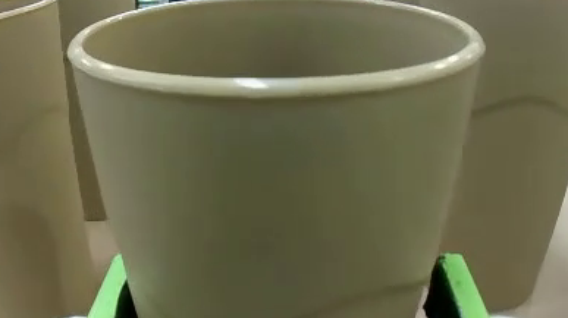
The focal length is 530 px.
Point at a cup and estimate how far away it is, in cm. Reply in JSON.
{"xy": [275, 150], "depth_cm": 6.6}
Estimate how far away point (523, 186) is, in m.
0.20
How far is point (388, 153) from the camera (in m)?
0.07
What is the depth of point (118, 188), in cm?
8.1
